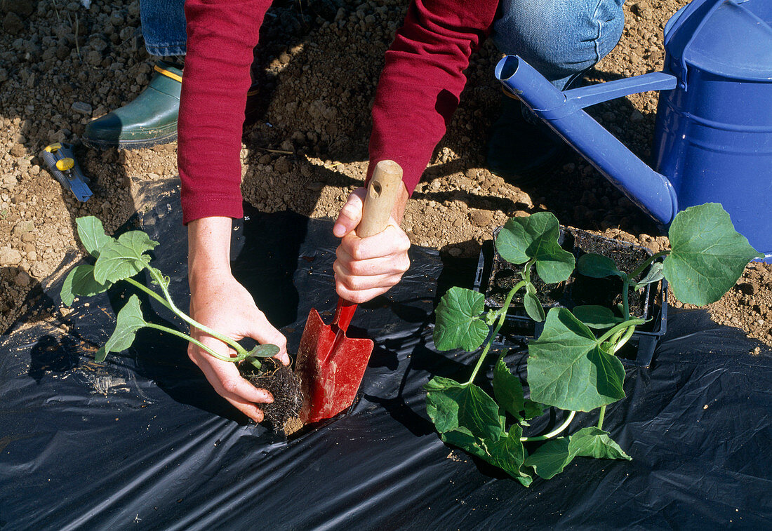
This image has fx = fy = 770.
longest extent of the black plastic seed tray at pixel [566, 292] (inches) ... 7.9
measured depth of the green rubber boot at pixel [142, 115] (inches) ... 38.1
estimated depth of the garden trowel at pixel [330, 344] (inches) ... 28.9
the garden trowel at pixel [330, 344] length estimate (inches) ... 10.0
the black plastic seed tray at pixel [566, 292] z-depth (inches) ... 32.3
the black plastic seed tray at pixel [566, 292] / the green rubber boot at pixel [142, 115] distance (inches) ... 22.1
